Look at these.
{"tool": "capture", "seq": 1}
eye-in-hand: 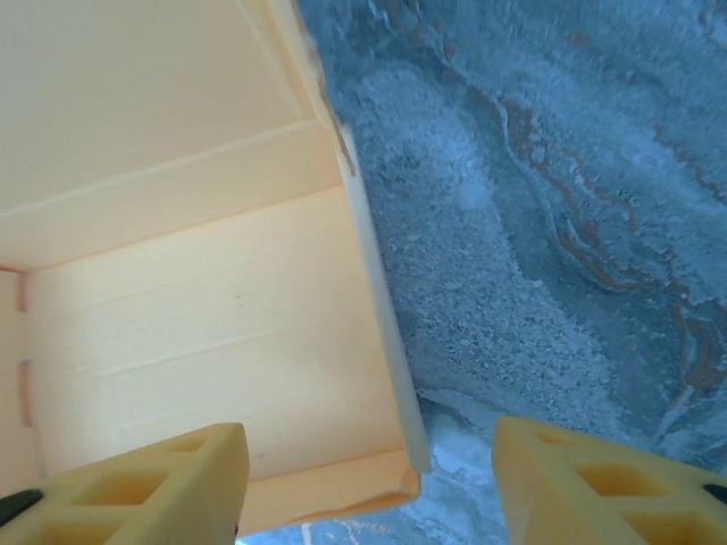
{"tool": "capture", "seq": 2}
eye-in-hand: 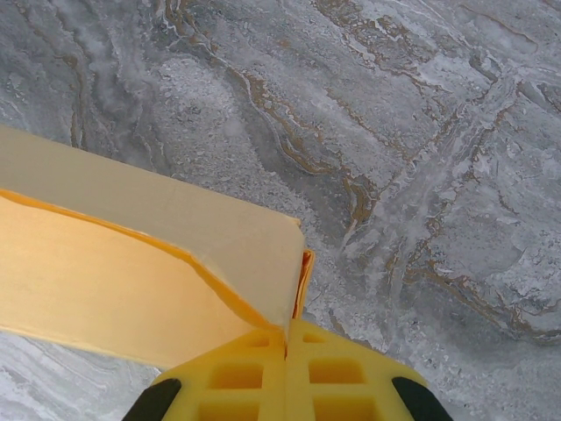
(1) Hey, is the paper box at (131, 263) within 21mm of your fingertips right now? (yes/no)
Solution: No.
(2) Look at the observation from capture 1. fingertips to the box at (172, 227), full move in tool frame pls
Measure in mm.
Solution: Left by 76mm, up by 14mm and forward by 94mm.
